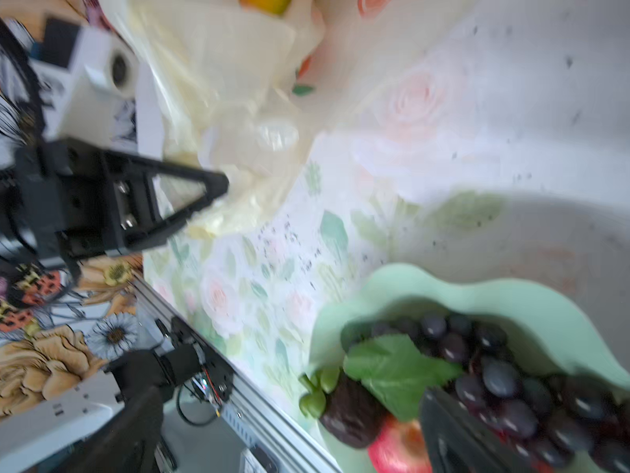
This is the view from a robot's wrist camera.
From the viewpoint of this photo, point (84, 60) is 16.0 centimeters away.
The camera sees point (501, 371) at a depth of 16.0 centimeters.
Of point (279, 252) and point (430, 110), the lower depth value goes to point (430, 110).
